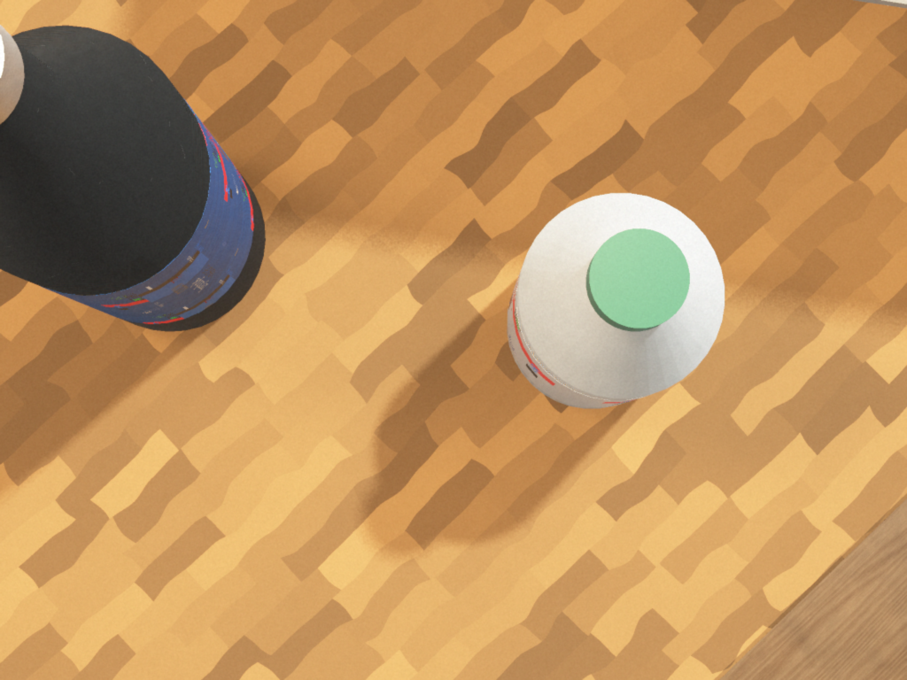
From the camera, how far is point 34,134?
0.40 meters

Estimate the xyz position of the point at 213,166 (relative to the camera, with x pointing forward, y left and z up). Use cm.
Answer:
(51.9, 7.6, 5.5)

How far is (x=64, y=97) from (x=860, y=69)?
36.8 centimetres

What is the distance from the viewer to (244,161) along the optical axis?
662 mm

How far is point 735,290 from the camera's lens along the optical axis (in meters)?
0.66

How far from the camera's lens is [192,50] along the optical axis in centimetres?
66.5

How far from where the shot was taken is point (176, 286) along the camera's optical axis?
0.55 metres

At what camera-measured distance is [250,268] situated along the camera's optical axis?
0.64m

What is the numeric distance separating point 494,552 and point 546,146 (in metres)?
0.17

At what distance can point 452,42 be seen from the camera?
66.5 centimetres

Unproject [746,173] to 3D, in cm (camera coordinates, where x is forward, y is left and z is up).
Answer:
(66.1, -11.9, 6.8)

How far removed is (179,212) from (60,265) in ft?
0.12

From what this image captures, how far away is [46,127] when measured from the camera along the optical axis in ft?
1.32

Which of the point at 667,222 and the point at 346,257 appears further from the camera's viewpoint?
the point at 346,257

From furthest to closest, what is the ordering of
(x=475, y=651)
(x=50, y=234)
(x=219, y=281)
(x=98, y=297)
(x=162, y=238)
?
(x=475, y=651) > (x=219, y=281) > (x=98, y=297) > (x=162, y=238) > (x=50, y=234)

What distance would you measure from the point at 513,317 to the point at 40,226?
0.639ft

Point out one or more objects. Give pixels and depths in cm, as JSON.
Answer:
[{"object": "bottle", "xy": [615, 302], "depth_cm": 48.4}]

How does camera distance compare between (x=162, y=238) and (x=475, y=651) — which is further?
(x=475, y=651)
